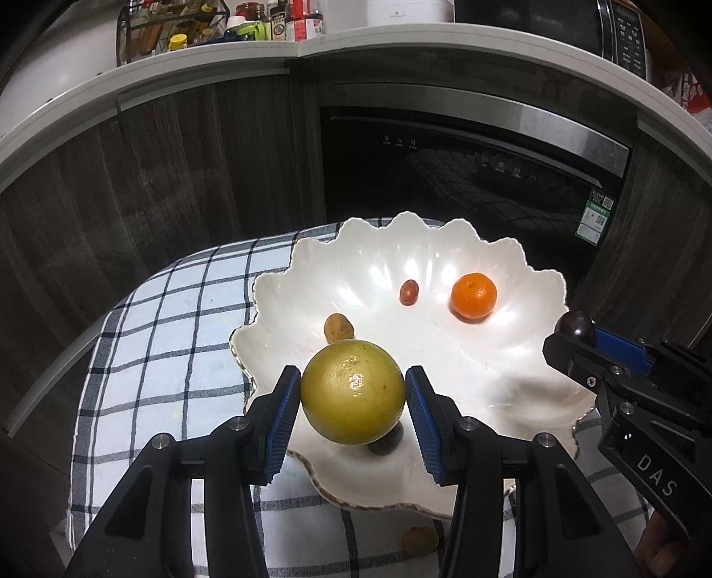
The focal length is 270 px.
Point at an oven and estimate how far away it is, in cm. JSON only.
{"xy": [467, 177], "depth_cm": 40.2}
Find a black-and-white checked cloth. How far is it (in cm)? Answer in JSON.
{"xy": [177, 320], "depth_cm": 27.3}
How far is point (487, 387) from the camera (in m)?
0.20
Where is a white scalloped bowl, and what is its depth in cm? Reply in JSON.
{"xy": [525, 266], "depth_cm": 23.6}
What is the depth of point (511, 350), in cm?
22.3
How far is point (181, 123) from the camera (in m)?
0.32
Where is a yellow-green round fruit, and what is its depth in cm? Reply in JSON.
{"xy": [352, 391], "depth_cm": 9.9}
